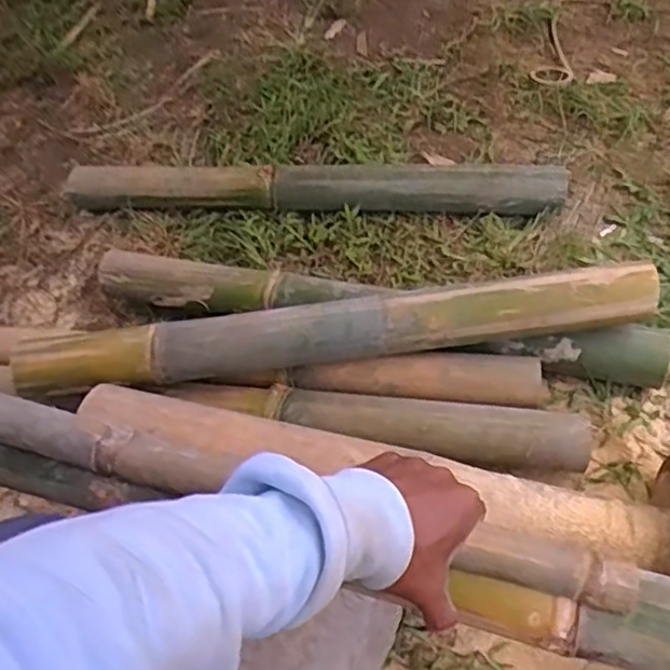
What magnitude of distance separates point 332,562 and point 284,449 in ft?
1.037

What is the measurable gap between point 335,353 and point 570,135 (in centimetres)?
54.8

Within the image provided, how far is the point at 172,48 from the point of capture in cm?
114.8

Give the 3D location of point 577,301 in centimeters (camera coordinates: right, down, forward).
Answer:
(25.2, -3.5, 71.3)

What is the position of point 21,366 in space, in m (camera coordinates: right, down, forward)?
(-0.337, 0.034, 0.744)

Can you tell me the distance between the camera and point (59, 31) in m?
1.193

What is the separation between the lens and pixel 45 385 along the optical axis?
75.4 cm

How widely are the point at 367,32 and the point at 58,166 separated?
1.806 ft

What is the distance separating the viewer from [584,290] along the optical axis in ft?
2.327

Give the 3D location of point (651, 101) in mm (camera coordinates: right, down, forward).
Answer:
(493, -364, 1069)

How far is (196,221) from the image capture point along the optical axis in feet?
3.145

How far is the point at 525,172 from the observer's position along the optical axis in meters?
0.889

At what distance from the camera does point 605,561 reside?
45.0 cm

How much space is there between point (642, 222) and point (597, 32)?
42.4 cm

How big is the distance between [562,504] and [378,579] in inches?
11.52

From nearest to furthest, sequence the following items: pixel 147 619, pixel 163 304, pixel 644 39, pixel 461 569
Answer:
pixel 147 619 < pixel 461 569 < pixel 163 304 < pixel 644 39

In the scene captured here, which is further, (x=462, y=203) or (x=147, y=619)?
(x=462, y=203)

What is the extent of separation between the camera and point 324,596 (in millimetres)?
378

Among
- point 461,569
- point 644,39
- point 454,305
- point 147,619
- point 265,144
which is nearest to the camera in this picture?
point 147,619

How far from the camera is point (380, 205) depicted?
93.4cm

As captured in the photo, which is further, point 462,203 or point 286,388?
point 462,203

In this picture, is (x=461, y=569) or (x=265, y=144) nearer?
(x=461, y=569)

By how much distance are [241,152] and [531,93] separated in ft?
1.481
